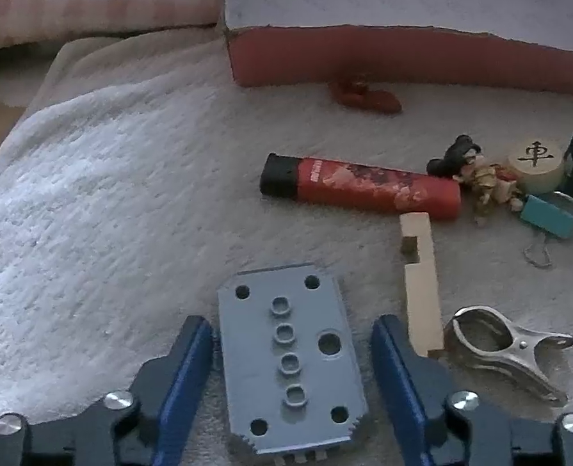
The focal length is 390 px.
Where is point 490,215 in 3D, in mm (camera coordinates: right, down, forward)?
(88, -7, 154)

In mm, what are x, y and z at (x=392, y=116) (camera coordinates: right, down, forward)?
(56, -62, 198)

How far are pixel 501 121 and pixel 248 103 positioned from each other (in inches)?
5.76

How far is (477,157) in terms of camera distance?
0.15 meters

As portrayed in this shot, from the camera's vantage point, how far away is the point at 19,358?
0.12 metres

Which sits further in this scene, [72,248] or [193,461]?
[72,248]

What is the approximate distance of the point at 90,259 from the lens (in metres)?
0.15

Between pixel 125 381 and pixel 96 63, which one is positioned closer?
pixel 125 381

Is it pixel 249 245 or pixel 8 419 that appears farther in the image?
pixel 249 245

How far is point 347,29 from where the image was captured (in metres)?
0.17

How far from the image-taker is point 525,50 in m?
0.18

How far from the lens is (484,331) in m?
0.12

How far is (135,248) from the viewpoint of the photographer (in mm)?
150

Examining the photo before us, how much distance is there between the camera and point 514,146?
0.17 meters

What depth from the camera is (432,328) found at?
4.54 inches

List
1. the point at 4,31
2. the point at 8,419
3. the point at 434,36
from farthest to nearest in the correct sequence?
the point at 4,31
the point at 434,36
the point at 8,419

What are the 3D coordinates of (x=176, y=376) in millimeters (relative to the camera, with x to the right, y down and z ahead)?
(-27, 35, 90)

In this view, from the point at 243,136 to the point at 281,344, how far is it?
11.1cm

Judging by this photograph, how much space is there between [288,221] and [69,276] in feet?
0.30

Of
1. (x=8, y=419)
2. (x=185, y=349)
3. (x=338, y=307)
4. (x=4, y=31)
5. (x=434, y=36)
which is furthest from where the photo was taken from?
(x=4, y=31)

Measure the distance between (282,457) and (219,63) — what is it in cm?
22.5

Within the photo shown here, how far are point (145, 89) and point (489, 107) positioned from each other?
8.23 inches
